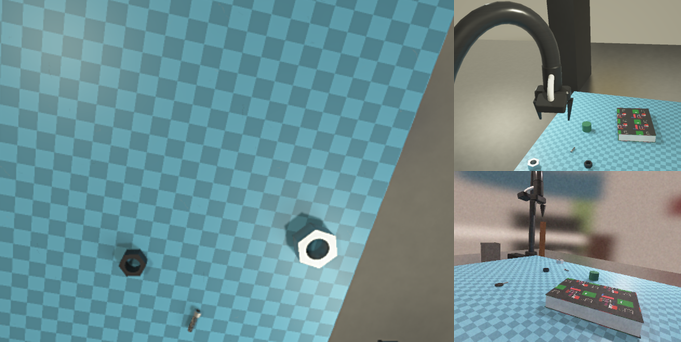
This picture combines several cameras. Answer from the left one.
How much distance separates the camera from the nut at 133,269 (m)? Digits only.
0.353
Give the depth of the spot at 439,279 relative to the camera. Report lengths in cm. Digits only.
128.2
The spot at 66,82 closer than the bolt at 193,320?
yes
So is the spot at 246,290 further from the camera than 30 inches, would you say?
no
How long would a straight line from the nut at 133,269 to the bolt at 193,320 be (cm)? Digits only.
9.3
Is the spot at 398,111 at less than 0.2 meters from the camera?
no
